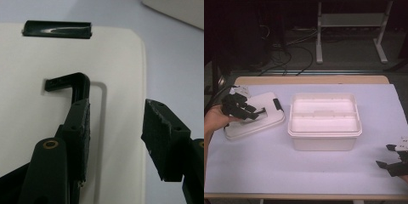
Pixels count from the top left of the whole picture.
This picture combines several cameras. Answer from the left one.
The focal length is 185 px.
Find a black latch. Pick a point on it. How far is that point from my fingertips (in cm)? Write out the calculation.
Where the fingertips would meet: at (117, 114), depth ≈ 11.4 cm
Black latch: at (57, 28), depth ≈ 18.5 cm
Forward = object depth − fingertip depth = 18.5 − 11.4 = 7.1 cm
Right of the fingertips ≈ -5.4 cm
Down from the fingertips ≈ -8.2 cm
Straight-line distance = √(forward² + right² + down²) = √(7.1² + (-5.4)² + (-8.2)²) = 12.1 cm
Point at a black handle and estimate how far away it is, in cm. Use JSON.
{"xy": [67, 80], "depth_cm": 15.6}
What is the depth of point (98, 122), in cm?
16.2
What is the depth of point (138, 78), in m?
0.169
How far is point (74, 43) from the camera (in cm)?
18.0
